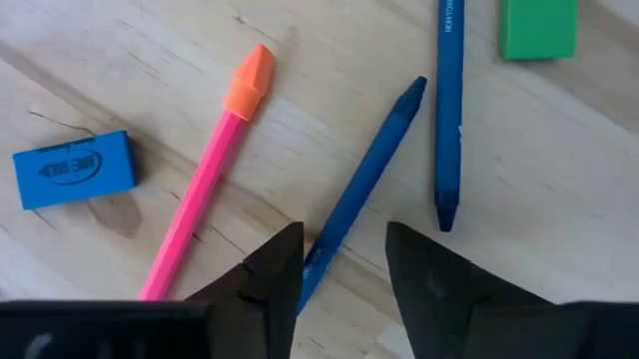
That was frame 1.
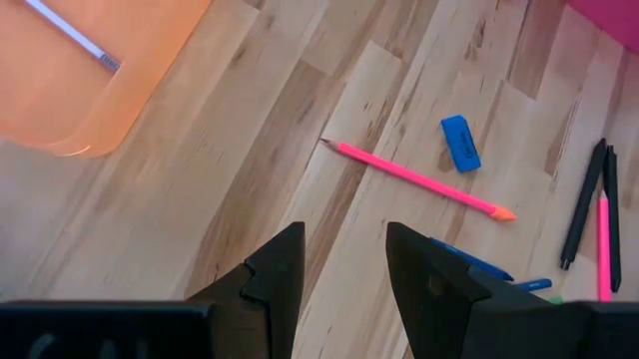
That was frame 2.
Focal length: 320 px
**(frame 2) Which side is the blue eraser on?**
Right

